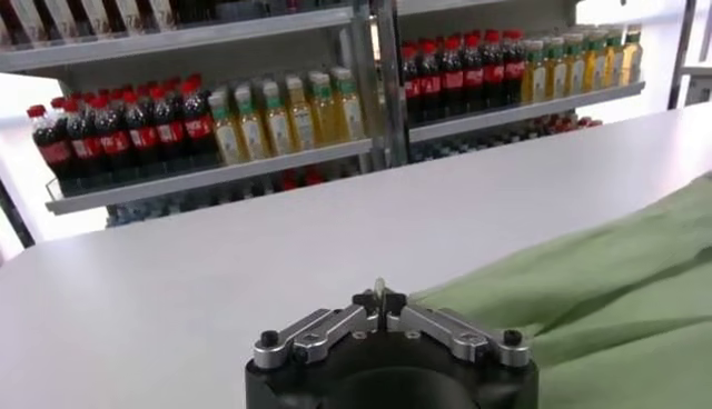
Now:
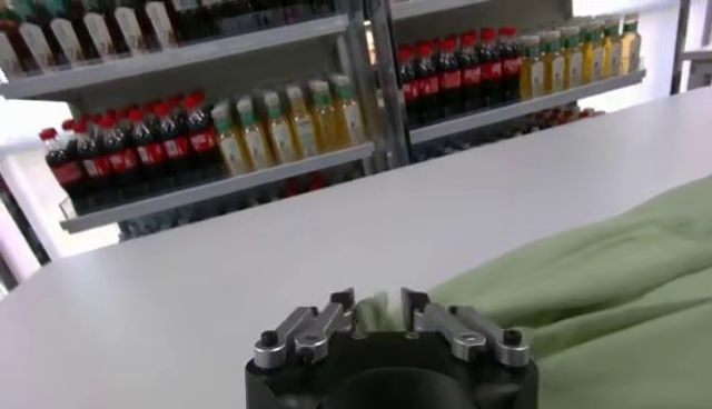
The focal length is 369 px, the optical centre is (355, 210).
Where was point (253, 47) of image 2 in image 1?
[254, 34]
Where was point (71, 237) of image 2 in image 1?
[57, 218]
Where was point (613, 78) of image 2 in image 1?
[613, 88]
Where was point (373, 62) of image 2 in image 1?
[376, 57]
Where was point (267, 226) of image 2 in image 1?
[263, 219]
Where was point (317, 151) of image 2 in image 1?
[314, 145]
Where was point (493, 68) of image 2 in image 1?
[495, 70]
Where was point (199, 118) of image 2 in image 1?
[195, 104]
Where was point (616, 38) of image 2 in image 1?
[618, 48]
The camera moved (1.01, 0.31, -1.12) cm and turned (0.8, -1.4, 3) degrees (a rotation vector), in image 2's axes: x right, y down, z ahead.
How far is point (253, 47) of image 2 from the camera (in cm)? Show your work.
Match in image 1: (254, 34)
Lens distortion: small
With the camera's turn undone = (254, 34) rotated by (-0.8, 1.4, -3) degrees = (255, 47)
Parallax in x = 255 − 253 = 2 px, too small to triangulate
Depth by eye ≈ 97.9 cm
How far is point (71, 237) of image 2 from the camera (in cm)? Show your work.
Match in image 1: (57, 218)
Lens distortion: small
With the camera's turn undone = (57, 218) rotated by (-0.8, 1.4, -3) degrees = (72, 238)
Parallax in x = 72 − 71 = 1 px, too small to triangulate
Depth by eye ≈ 152.8 cm
